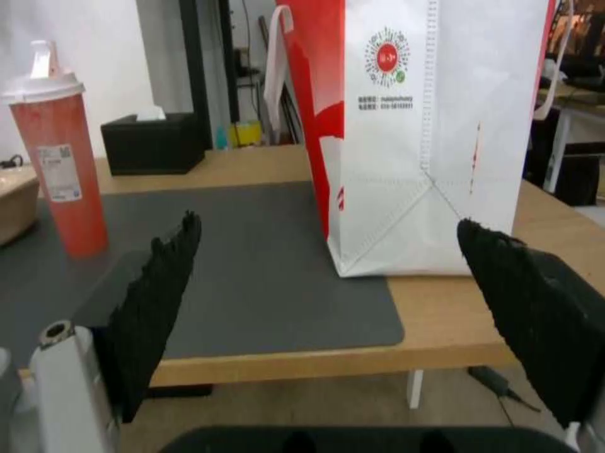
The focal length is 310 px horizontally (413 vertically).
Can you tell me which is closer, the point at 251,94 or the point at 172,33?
the point at 172,33

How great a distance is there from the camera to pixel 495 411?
1.210m

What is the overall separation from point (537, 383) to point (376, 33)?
30.0 cm

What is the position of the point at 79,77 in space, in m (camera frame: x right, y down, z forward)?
(-0.643, -0.321, 0.868)

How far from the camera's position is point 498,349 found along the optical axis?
1.034 feet

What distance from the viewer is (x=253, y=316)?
0.356 metres

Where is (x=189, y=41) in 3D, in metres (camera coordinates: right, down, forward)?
(-0.357, -0.434, 0.950)

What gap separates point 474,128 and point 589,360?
0.301 metres

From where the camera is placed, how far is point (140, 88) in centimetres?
87.9

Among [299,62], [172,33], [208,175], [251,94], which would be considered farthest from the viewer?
[251,94]

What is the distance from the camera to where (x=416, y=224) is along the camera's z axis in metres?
0.368

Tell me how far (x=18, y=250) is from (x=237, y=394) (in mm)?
996

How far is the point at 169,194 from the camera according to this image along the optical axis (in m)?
0.649

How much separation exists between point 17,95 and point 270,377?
401 mm

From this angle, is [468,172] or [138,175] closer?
[468,172]

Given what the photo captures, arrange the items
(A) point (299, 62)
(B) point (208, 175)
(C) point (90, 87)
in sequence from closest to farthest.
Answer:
(A) point (299, 62), (B) point (208, 175), (C) point (90, 87)

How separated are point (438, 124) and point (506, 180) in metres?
0.093

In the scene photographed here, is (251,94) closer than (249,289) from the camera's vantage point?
No

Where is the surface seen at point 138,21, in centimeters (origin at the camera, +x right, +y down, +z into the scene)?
(-44.9, -41.9, 82.7)

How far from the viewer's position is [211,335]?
33.4cm

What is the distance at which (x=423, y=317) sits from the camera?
13.67 inches

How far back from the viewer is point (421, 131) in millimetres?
336

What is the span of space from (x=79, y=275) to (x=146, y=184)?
0.315 m
